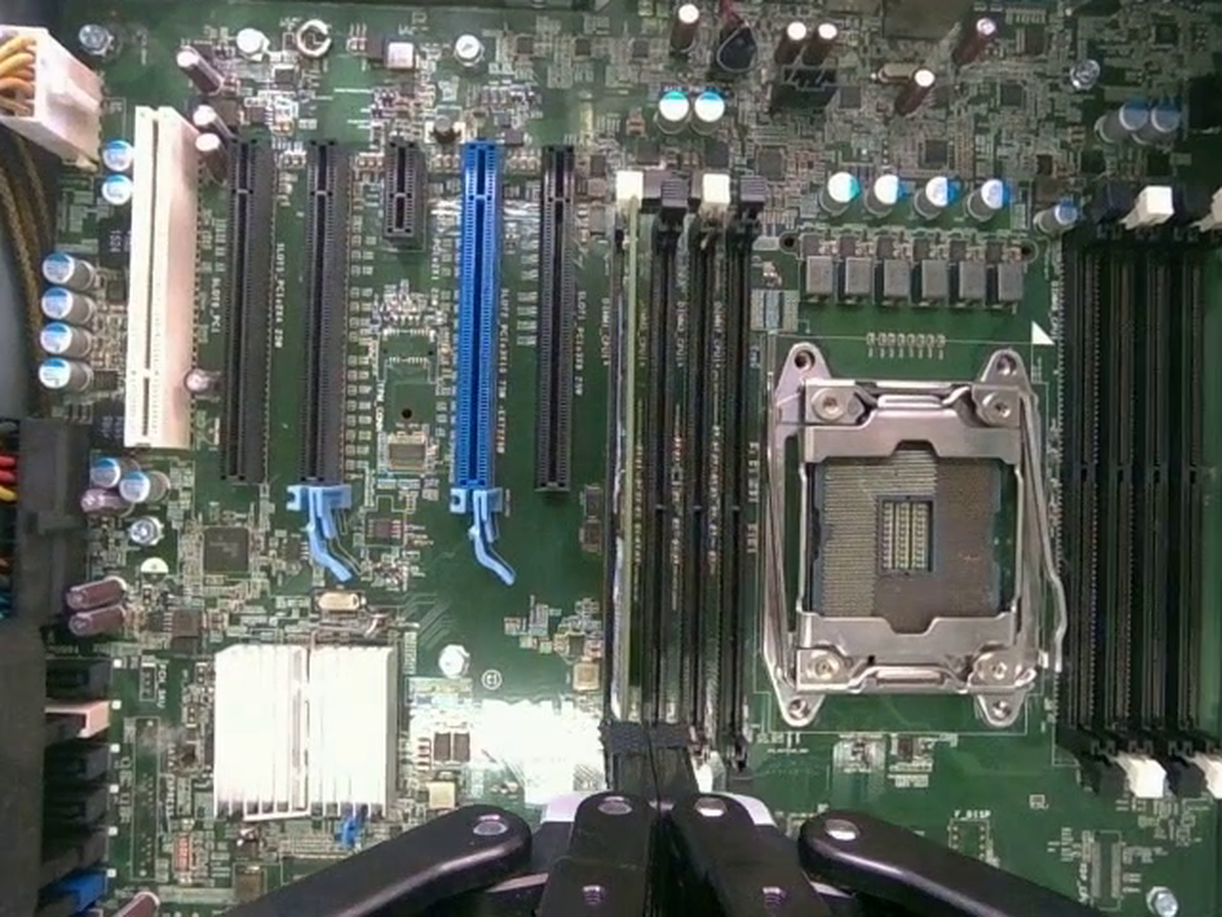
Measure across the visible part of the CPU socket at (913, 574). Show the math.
Real size ≈ 8.4 cm
Edges: (912, 692), (917, 382)
Size in the image = √((917 - 912)² + (692 - 382)²) = 310 px
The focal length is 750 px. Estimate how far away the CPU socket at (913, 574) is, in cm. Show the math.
Depth = focal length × real size / size in the image = 750 × 8.4 / 310 = 20.3 cm
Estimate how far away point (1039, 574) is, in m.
0.205
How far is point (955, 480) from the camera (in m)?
0.204
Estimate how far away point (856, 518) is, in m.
0.203
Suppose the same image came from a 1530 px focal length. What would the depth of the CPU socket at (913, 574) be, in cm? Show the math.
Depth = focal length × real size / size in the image = 1530 × 8.4 / 310 = 41.5 cm
